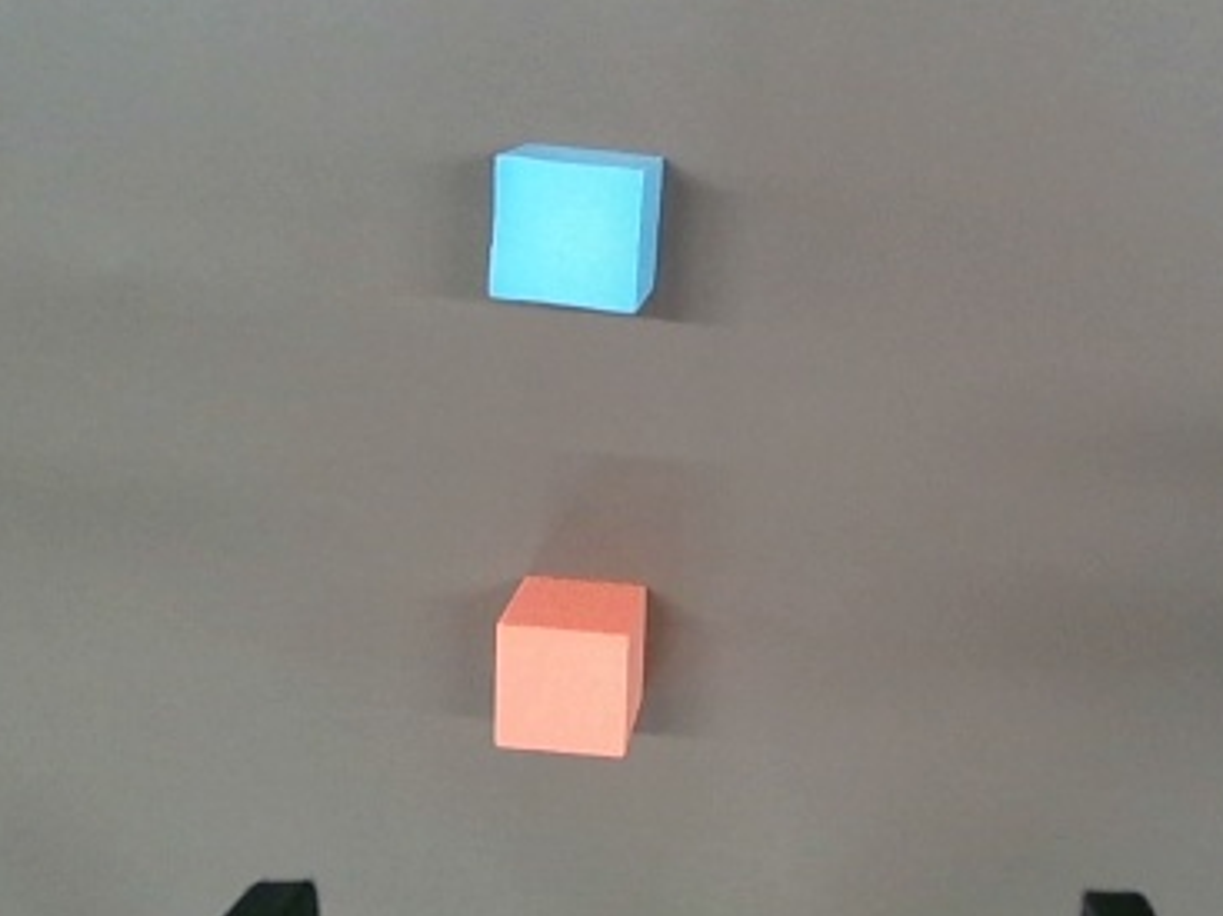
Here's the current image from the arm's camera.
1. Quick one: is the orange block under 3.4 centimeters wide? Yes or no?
no
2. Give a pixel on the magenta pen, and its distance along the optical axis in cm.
magenta pen not visible
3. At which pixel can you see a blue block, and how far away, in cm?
[581, 228], 52.4 centimeters
